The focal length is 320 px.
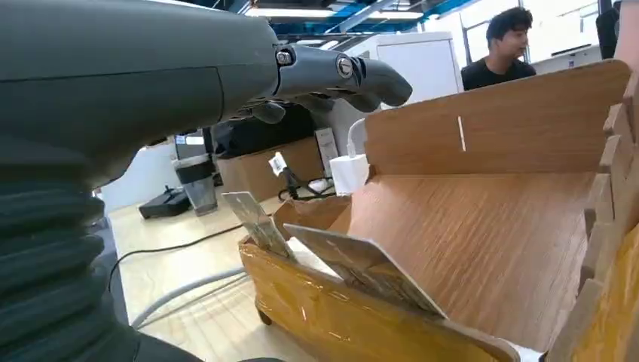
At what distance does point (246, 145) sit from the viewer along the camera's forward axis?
0.797 metres

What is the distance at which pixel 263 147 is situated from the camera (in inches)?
31.93

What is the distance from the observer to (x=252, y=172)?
0.784 meters
